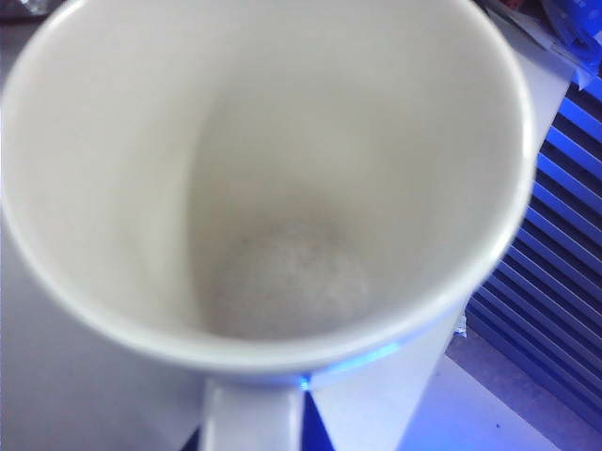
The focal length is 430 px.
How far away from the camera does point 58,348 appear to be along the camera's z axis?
15.1 cm

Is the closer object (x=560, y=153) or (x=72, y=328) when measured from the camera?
(x=72, y=328)

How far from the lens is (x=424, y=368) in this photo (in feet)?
0.636

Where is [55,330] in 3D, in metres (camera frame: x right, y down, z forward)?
(-0.091, 0.037, 0.154)

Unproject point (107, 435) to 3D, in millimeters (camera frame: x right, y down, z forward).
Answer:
(-67, 70, 143)

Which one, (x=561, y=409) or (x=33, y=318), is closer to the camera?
(x=33, y=318)

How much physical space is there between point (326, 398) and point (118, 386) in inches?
3.08

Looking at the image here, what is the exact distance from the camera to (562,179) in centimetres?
78.1

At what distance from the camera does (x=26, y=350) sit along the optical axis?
0.148 meters

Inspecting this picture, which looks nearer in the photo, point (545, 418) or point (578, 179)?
point (578, 179)

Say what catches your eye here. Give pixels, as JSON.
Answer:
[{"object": "mug", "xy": [274, 178]}]

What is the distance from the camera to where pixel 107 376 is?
0.152 meters

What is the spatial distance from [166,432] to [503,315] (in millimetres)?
1046

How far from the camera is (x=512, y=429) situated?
1.003m

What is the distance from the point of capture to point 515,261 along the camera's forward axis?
93.5 cm

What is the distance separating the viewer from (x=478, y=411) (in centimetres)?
100.1

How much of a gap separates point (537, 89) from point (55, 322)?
1.220 feet

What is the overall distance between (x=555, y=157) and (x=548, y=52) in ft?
1.457
